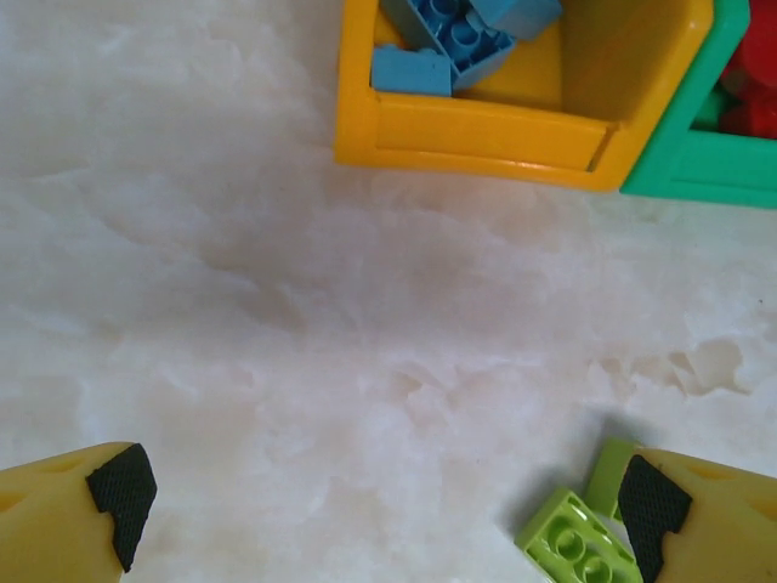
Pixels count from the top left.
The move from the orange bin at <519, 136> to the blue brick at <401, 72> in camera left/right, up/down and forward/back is 4.5 centimeters left, 2.6 centimeters up and 0.2 centimeters forward.
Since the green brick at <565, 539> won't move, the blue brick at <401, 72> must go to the right in the image to meet it.
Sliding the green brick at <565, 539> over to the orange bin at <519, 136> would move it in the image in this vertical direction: up.
